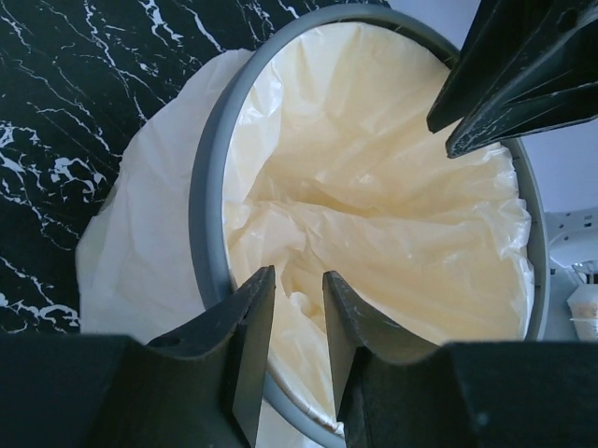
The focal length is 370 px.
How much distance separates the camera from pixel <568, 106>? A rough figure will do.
20 centimetres
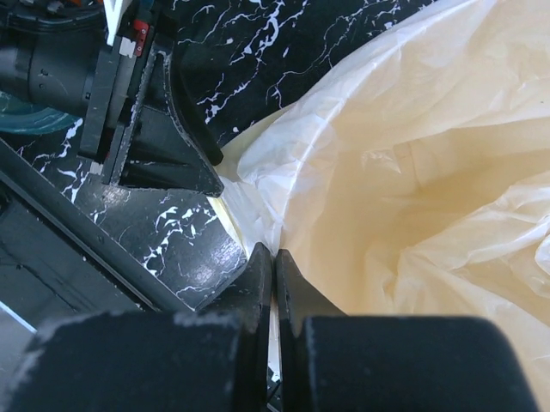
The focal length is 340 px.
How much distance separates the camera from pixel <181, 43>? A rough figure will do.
35 centimetres
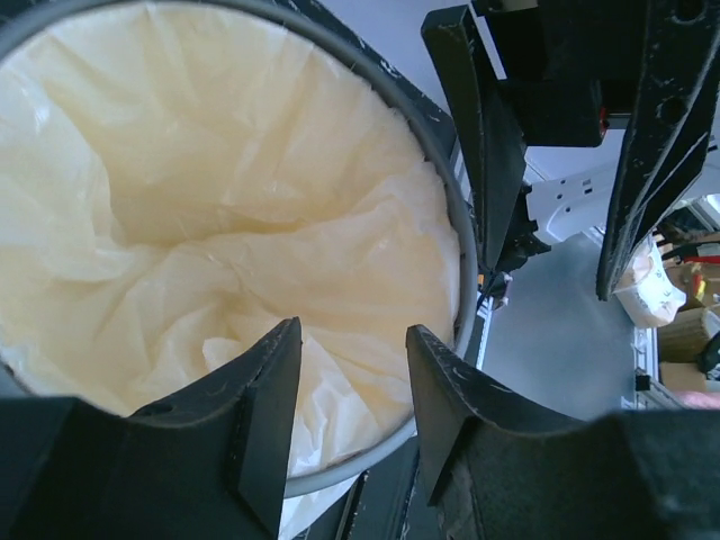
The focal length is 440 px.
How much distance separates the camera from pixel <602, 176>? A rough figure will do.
46 centimetres
